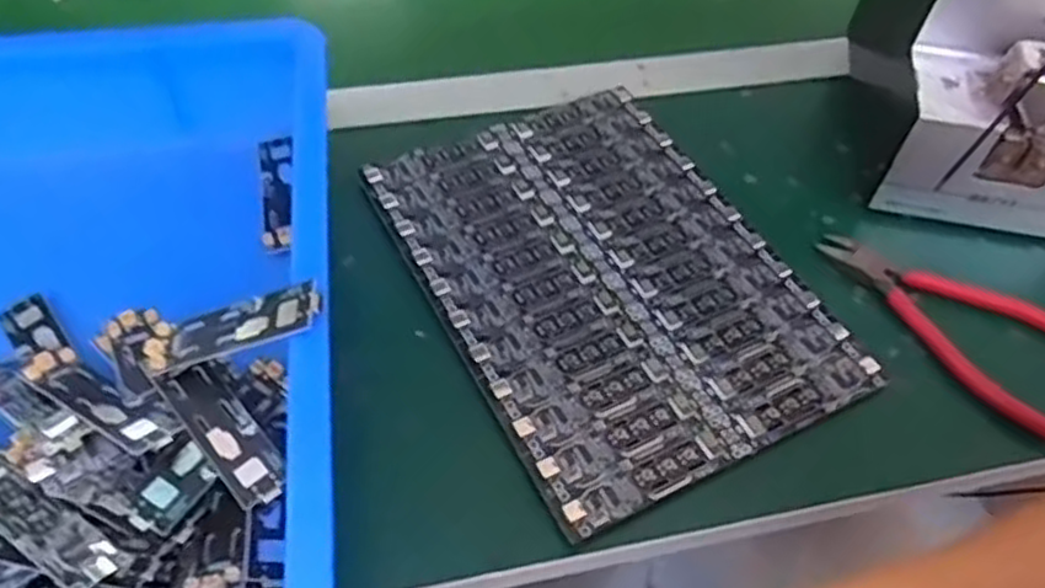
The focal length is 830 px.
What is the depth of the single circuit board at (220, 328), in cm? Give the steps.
Edge pixels: (142, 361), (321, 300)
True size ~ 8.1 cm
Apparent size = sqrt((321 - 142)**2 + (361 - 300)**2) = 189 px
Distance from the camera = focal length * true size / apparent size = 830 * 8.1 / 189 = 35.6 cm
